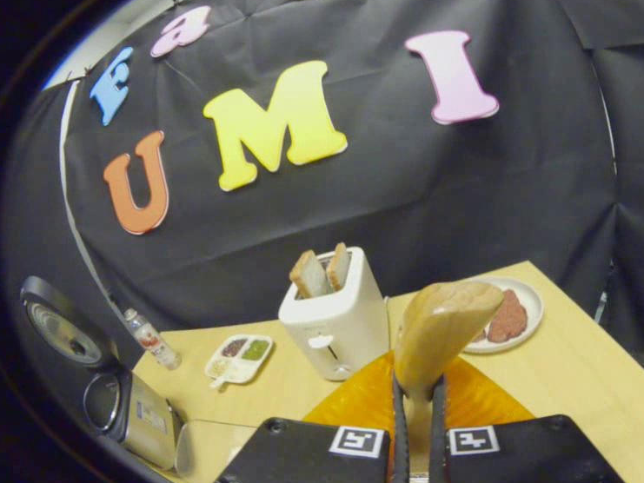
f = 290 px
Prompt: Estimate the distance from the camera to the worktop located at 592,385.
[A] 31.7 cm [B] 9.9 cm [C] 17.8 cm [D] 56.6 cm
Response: [C] 17.8 cm

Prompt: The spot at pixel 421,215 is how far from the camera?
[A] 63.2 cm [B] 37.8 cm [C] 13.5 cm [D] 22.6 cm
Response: [A] 63.2 cm

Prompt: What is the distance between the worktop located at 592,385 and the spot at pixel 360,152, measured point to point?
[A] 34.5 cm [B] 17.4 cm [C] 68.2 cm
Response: [C] 68.2 cm

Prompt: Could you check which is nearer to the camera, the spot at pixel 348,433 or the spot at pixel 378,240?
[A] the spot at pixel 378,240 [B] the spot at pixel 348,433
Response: [B] the spot at pixel 348,433

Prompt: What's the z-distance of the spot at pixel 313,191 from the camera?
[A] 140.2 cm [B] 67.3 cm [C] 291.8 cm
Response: [B] 67.3 cm

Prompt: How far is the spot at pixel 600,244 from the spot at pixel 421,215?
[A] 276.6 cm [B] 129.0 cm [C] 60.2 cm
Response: [C] 60.2 cm

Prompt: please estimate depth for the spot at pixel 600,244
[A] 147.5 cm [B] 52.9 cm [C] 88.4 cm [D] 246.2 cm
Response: [B] 52.9 cm

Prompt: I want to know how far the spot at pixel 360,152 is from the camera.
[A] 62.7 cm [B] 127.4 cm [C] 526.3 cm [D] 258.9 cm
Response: [A] 62.7 cm

